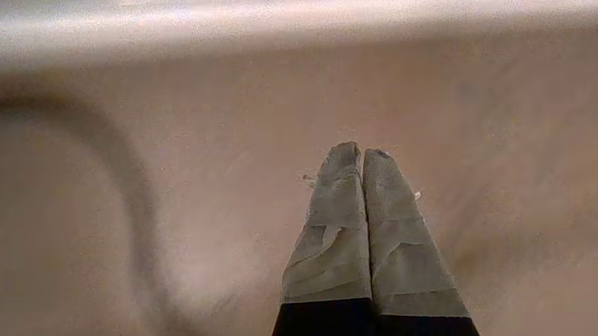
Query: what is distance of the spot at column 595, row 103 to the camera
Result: approx. 49.1 cm
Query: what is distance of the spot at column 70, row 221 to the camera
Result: approx. 38.4 cm
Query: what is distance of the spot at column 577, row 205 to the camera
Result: approx. 53.4 cm
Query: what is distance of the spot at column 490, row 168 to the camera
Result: approx. 48.1 cm
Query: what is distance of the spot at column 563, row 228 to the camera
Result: approx. 53.9 cm
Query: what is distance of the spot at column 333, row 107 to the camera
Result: approx. 41.3 cm
